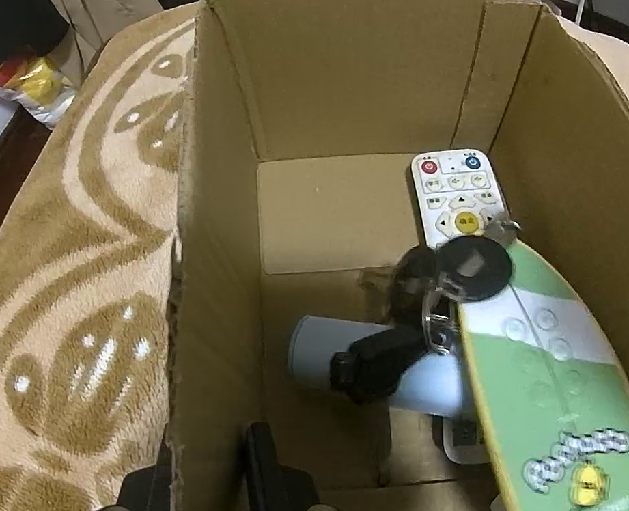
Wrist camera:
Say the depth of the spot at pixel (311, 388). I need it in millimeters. approx. 173 millimetres
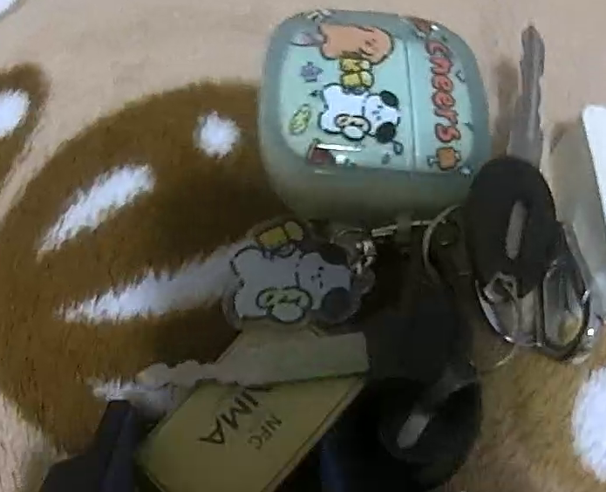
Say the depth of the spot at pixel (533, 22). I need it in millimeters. approx. 164 millimetres
